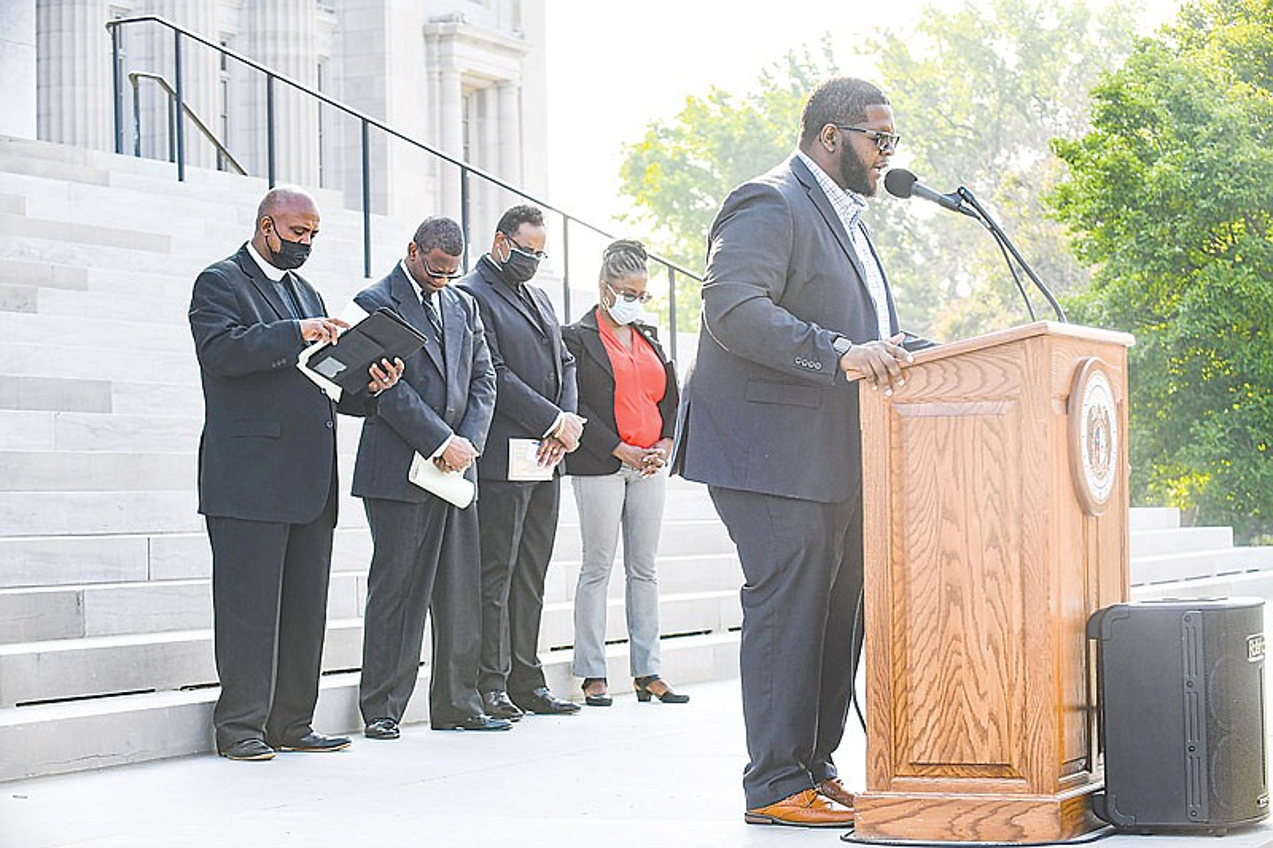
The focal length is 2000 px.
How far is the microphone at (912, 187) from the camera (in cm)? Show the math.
Opposite edges: (882, 180), (963, 200)
Real size across the view ≈ 23.0 cm
Size in the image = √((963 − 882)² + (200 − 180)²) = 83 px
Depth = focal length × real size / size in the image = 2000 × 23.0 / 83 = 554.2 cm
